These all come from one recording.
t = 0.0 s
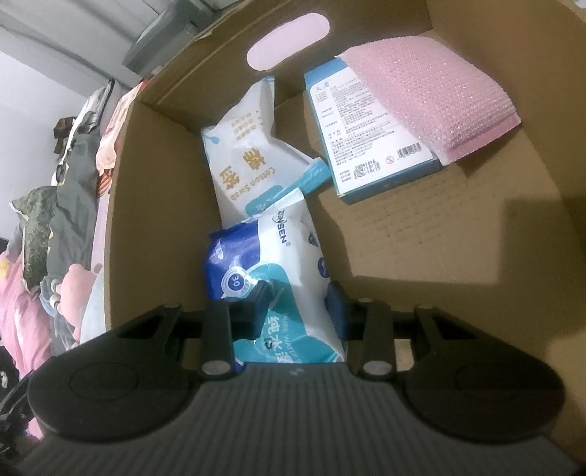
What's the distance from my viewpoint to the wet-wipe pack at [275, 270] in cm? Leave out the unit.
13.5
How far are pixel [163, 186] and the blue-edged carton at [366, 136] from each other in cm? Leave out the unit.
15.6
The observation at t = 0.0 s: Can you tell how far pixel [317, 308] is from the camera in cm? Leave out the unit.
12.6
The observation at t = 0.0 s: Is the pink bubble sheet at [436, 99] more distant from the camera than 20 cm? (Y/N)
N.
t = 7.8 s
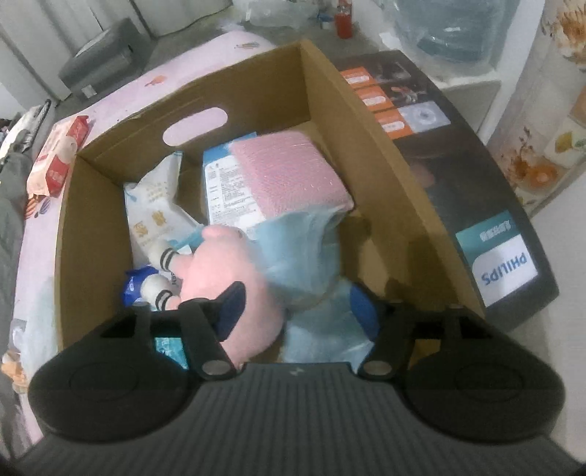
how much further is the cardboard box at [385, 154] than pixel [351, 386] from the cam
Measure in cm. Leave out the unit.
10.3
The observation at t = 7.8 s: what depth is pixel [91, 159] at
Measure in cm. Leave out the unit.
24.1
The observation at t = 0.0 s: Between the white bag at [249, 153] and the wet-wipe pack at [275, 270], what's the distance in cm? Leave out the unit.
10.3
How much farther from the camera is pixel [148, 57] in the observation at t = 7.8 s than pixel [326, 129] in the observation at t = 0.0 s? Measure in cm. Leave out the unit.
132.7
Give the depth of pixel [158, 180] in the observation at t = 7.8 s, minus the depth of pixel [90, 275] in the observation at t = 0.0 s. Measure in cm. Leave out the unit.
-8.2
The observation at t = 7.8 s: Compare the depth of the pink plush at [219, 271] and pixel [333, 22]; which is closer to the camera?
pink plush at [219, 271]
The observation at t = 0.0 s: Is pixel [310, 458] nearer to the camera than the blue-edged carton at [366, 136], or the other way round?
pixel [310, 458]
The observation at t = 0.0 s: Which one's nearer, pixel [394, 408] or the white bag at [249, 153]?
pixel [394, 408]
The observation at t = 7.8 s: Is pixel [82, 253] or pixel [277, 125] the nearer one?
pixel [82, 253]
